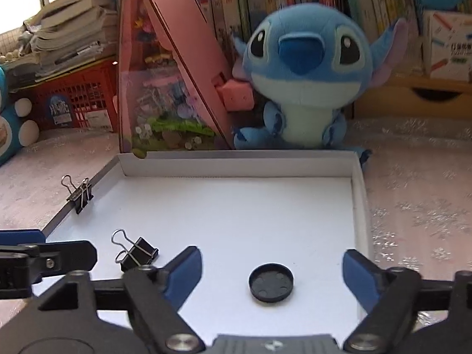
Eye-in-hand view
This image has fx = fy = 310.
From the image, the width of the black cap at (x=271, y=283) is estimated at 1.4 in.
